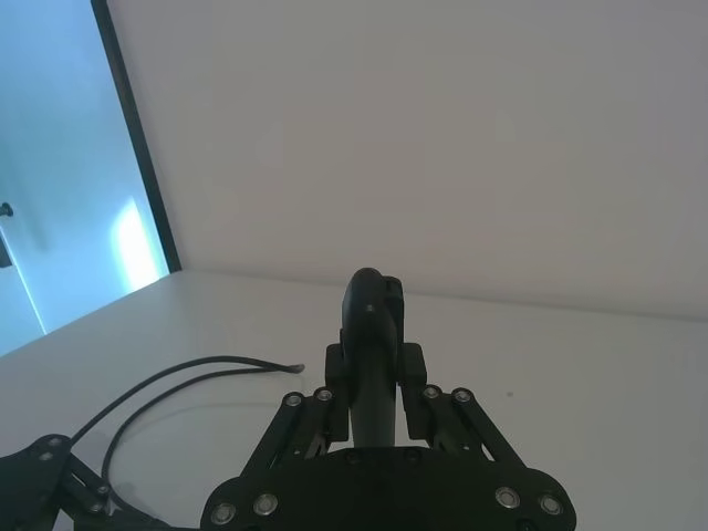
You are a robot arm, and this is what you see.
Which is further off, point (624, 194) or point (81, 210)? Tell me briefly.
I'd go with point (81, 210).
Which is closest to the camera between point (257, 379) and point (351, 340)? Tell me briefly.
The nearer one is point (351, 340).
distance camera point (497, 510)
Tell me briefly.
It's 93 millimetres away.
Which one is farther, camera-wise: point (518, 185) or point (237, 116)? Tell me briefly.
Point (237, 116) is deeper.
